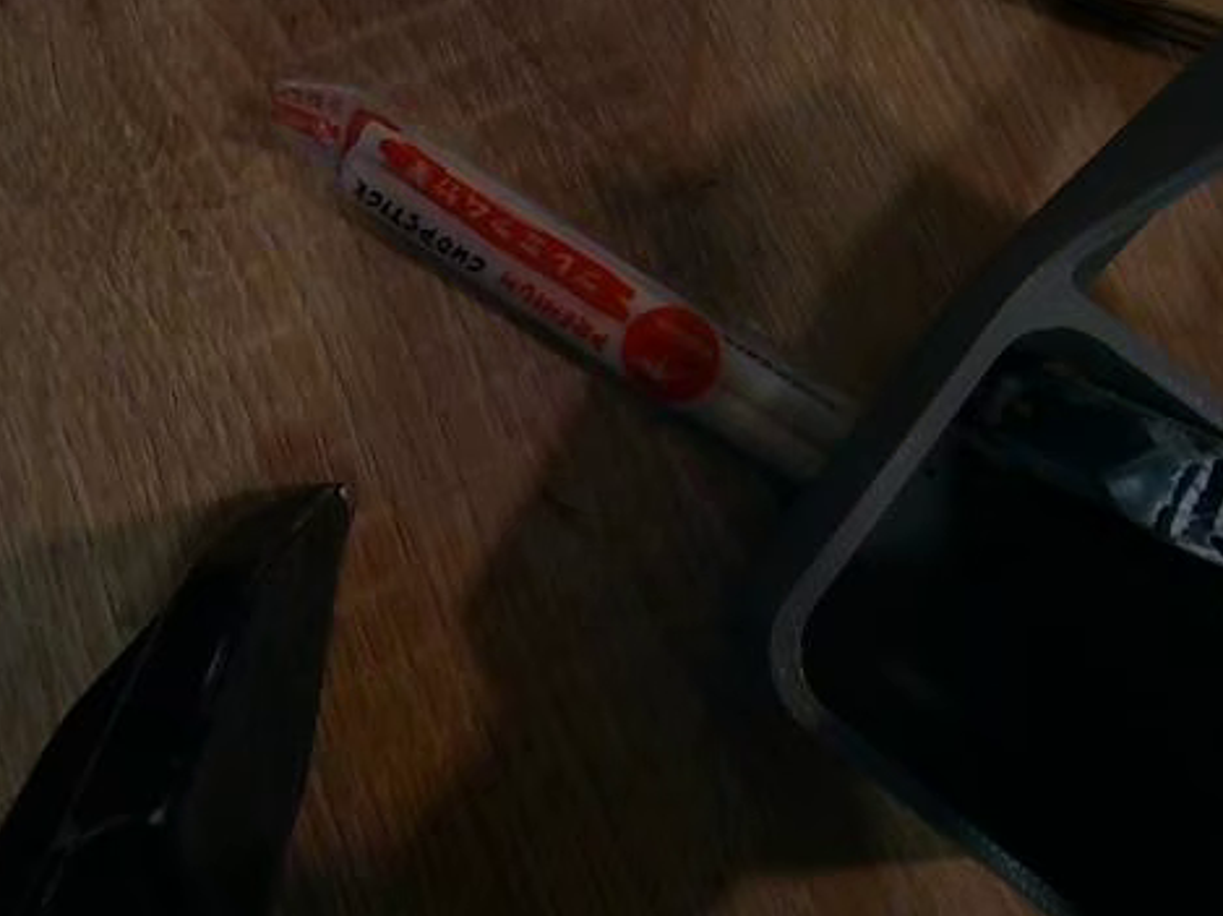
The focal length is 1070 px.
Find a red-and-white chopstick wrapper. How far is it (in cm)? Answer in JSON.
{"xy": [546, 275], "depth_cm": 11.8}
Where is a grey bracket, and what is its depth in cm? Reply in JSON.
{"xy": [1106, 426], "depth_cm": 8.3}
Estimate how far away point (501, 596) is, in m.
0.116
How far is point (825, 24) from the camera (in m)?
0.138
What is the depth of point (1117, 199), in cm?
8.4
